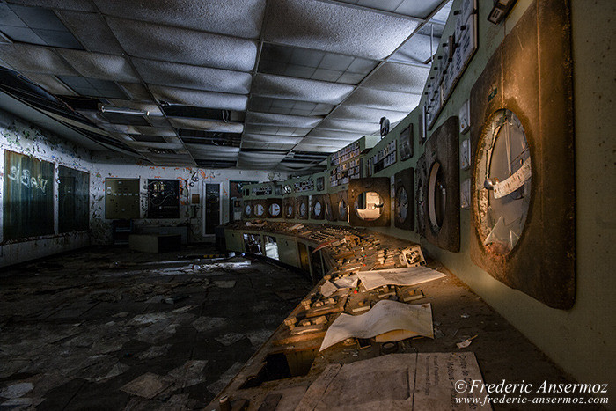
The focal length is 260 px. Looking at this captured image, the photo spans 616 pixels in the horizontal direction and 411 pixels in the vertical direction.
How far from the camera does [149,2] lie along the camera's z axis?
93.3 inches

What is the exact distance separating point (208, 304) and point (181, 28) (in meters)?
3.42

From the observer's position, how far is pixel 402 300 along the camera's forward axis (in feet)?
4.47

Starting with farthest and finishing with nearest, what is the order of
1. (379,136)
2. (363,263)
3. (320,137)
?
1. (320,137)
2. (379,136)
3. (363,263)

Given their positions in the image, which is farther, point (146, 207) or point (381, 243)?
point (146, 207)

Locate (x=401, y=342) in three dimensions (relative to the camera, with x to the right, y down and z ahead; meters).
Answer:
(0.35, 0.51, 0.97)

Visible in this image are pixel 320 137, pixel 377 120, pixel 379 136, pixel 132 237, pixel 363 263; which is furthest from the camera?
pixel 132 237

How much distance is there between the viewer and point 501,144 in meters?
1.04

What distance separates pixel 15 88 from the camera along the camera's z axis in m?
4.39

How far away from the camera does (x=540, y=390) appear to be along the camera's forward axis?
0.67 m

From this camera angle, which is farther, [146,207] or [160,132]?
[146,207]

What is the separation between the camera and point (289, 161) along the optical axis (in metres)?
9.66

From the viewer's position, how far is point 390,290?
1.53m

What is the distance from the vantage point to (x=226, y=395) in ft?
2.70

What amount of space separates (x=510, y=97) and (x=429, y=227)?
50.5 inches

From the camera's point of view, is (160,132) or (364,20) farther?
(160,132)

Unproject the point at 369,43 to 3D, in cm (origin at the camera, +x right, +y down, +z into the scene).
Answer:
(69, -182, 296)

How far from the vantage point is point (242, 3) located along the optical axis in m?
2.38

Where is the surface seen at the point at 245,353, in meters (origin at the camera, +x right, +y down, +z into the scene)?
(-0.59, 1.39, 2.46)

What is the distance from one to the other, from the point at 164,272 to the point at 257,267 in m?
2.03

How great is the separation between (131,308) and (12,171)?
5.38m

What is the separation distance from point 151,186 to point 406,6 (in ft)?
35.3

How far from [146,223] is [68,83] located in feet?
23.9
